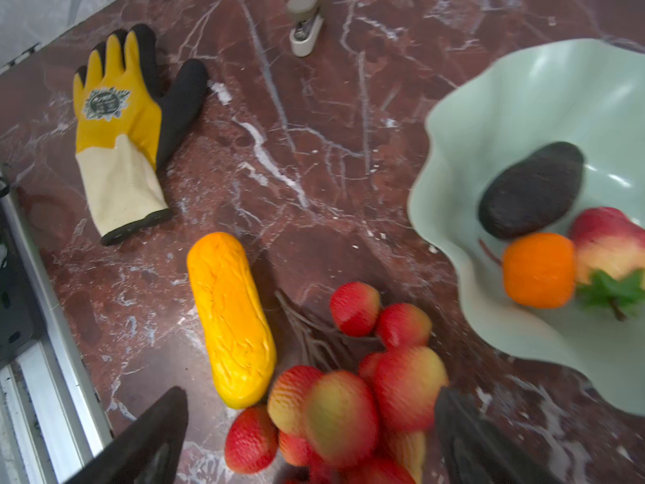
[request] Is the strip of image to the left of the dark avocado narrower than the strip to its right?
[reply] No
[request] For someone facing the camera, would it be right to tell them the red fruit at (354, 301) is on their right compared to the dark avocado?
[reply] Yes
